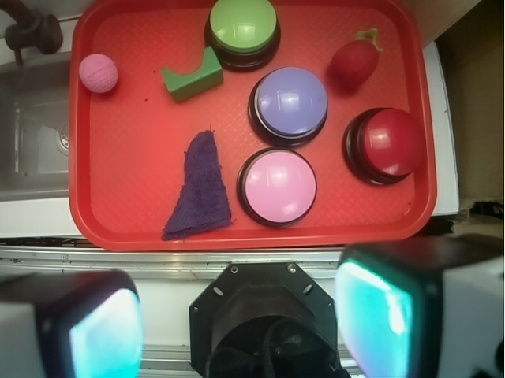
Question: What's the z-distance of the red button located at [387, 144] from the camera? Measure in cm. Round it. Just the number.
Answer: 26

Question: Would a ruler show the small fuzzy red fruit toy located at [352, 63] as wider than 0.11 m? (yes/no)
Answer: no

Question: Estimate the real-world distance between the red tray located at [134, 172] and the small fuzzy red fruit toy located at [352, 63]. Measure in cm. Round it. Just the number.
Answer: 26

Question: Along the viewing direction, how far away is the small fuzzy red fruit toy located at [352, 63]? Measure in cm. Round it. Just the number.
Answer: 26

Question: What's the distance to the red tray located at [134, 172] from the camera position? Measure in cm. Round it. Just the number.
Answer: 30

